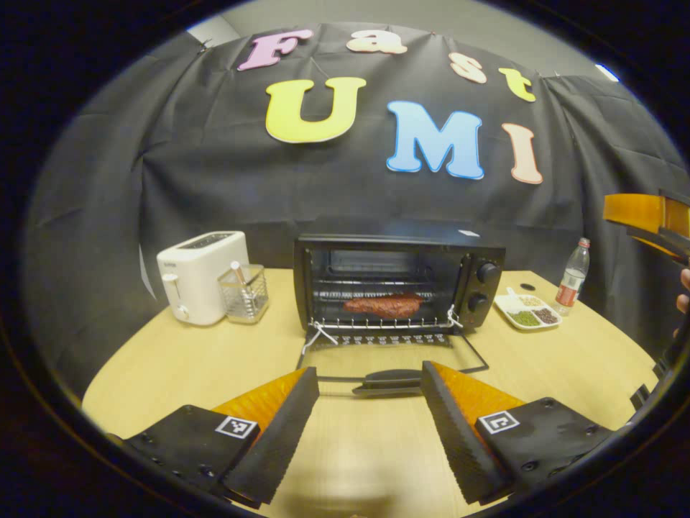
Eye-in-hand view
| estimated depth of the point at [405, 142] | 0.667 m |
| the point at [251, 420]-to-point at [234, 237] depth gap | 0.467 m |
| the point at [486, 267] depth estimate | 0.342 m |
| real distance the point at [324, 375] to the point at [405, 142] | 0.778 m |
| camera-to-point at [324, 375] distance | 0.331 m |
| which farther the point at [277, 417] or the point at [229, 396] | the point at [229, 396] |
